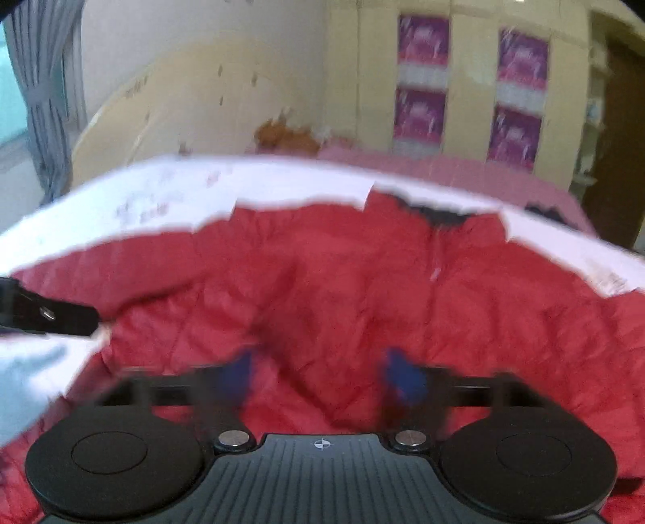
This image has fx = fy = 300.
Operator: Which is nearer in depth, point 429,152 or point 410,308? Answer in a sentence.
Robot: Of the two, point 429,152 and point 410,308, the one nearest the camera is point 410,308.
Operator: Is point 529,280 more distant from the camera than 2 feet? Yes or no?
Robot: No.
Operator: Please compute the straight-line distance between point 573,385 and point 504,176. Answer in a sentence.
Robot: The estimated distance from point 504,176 to point 573,385 is 5.6 feet.
